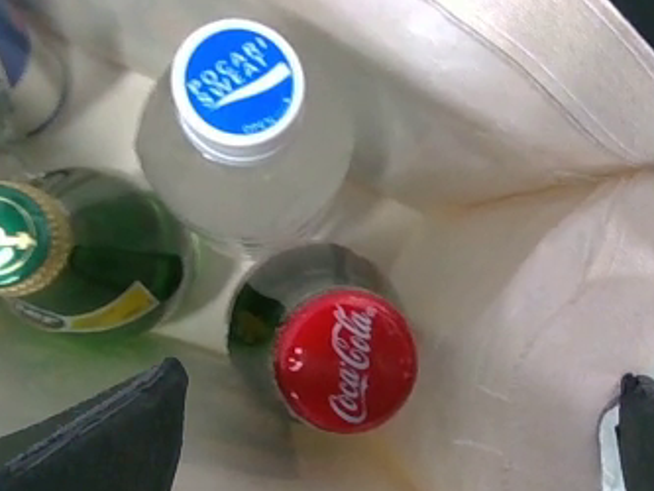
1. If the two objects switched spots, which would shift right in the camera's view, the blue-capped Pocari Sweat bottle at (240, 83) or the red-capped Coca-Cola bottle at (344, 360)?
The blue-capped Pocari Sweat bottle
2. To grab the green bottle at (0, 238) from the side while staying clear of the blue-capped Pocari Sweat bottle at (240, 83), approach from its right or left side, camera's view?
Left
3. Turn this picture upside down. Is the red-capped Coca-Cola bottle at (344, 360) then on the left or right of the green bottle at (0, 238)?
Left
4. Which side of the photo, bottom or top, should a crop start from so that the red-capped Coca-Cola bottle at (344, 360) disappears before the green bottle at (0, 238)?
Bottom
